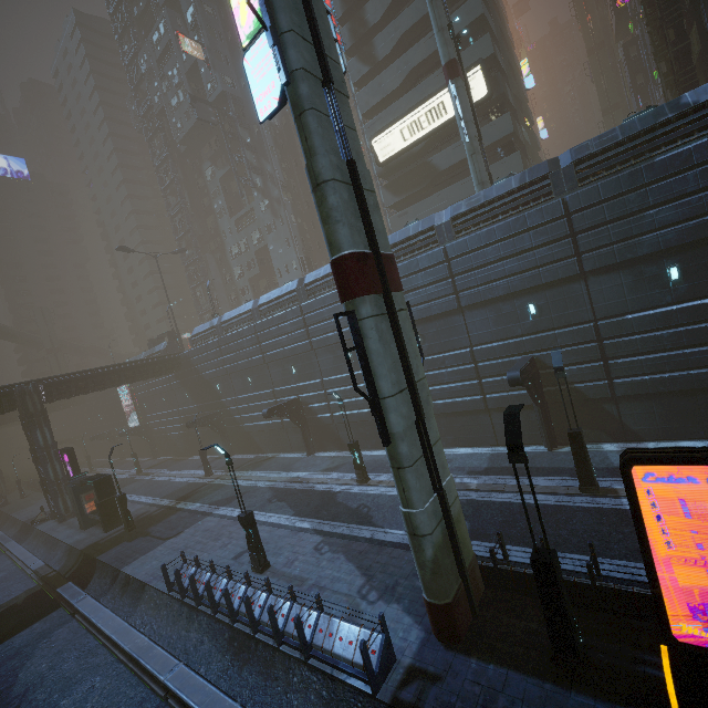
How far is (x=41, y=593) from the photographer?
67.3 ft

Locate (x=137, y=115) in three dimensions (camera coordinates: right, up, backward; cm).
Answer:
(-3370, 3714, -5516)

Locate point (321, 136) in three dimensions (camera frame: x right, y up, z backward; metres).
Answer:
(-0.79, 5.23, -8.52)

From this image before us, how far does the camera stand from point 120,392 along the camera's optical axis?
171ft

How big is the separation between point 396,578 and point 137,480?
35833mm

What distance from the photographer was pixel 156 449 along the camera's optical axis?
47.6 metres

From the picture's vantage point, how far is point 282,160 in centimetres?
4712

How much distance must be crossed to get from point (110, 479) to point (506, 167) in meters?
37.0

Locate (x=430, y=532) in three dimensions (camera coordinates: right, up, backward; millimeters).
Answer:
(1914, -4448, -8812)

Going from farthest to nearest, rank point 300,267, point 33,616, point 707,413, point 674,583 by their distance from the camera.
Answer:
1. point 300,267
2. point 33,616
3. point 707,413
4. point 674,583

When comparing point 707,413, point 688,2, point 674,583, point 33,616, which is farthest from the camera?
point 688,2

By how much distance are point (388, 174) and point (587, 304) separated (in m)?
24.2

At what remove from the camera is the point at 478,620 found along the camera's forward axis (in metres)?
9.54

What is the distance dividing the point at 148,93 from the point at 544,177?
202ft

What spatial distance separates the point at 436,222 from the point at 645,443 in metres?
15.2

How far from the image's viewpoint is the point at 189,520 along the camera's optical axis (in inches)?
880

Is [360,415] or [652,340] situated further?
[360,415]

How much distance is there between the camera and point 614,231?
15461 mm

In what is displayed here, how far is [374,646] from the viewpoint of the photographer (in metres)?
8.93

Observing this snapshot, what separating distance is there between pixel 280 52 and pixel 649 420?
1995 centimetres

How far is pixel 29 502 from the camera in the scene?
41.9 m

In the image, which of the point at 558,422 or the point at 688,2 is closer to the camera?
the point at 558,422

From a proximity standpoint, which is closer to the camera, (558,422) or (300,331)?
(558,422)
